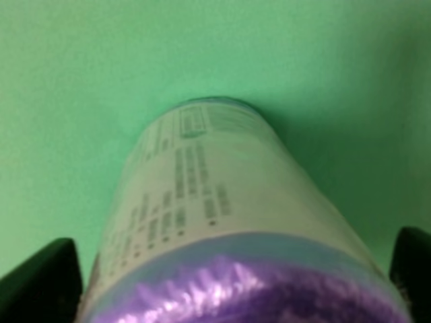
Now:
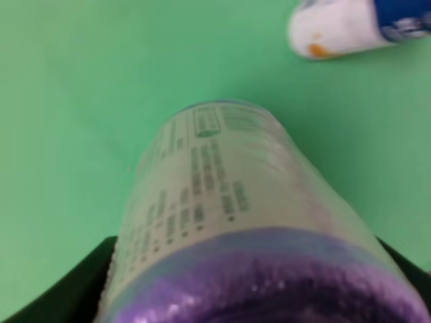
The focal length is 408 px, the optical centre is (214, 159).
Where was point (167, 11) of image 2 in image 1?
out of view
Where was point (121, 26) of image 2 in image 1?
out of view
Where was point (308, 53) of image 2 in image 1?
out of view
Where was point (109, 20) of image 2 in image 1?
out of view
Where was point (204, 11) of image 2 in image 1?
out of view
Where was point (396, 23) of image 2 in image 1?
out of view
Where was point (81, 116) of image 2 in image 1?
[381, 62]
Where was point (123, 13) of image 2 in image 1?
out of view
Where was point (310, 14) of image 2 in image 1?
out of view
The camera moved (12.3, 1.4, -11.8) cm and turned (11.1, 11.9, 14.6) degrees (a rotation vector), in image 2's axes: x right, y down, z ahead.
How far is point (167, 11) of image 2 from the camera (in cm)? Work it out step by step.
Same point in image 1: out of view, so can't triangulate
Depth by eye ≈ 31.9 cm
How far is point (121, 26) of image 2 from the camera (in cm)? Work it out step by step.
Same point in image 1: out of view, so can't triangulate
Depth by eye ≈ 30.9 cm
